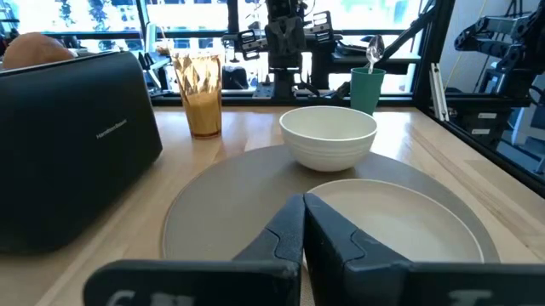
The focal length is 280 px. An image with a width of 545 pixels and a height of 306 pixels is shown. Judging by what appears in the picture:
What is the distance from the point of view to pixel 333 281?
0.217 feet

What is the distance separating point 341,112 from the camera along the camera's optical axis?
493 millimetres

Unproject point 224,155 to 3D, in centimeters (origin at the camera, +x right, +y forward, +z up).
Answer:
(-9.2, 50.2, 0.1)

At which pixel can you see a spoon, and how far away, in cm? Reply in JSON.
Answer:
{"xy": [373, 52], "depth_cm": 67.4}

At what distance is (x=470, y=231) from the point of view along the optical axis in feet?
1.00

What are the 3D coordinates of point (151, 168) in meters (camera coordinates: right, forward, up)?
(-0.207, 0.458, -0.021)

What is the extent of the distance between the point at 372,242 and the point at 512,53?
91.0 centimetres

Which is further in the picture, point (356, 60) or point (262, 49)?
point (356, 60)

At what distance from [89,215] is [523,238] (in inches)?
19.83

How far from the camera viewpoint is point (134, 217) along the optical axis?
0.35m

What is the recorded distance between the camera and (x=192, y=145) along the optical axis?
54.0 cm

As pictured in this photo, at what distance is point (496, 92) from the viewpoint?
774 millimetres

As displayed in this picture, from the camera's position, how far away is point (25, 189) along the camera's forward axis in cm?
25.2

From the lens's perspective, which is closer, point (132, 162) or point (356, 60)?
point (132, 162)

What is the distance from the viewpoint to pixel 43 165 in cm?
25.8

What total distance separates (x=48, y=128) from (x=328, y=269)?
0.977ft

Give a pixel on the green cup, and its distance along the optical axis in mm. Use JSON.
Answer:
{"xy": [367, 89], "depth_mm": 653}

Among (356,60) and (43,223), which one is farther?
(356,60)

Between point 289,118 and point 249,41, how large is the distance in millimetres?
217
